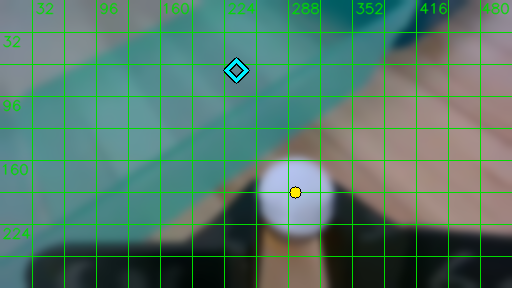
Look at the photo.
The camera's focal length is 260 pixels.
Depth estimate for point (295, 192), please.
83 mm.
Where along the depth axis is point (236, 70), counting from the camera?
217 mm.
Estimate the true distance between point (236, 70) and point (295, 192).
157 mm.
